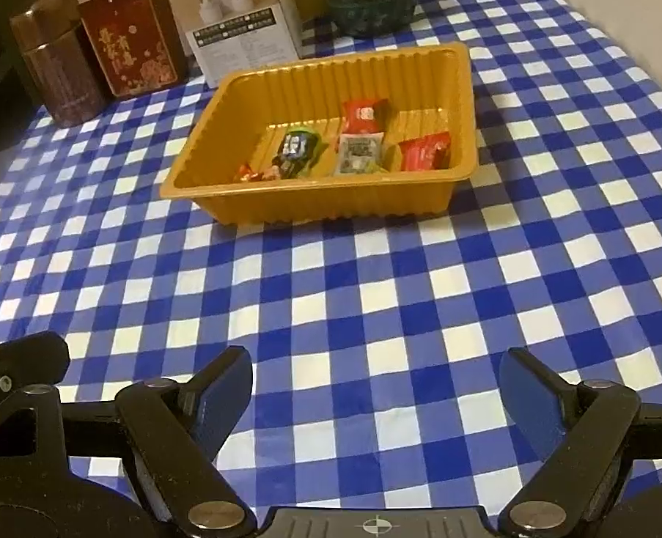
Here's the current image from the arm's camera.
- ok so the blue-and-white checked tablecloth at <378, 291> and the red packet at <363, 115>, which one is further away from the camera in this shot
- the red packet
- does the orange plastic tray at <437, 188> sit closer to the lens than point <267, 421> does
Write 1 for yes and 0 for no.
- 0
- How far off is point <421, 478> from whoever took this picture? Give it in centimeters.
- about 31.4 centimetres
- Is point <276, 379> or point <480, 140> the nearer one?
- point <276, 379>
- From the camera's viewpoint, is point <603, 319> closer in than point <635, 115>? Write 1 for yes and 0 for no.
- 1
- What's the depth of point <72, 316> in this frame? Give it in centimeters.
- about 48.1 centimetres
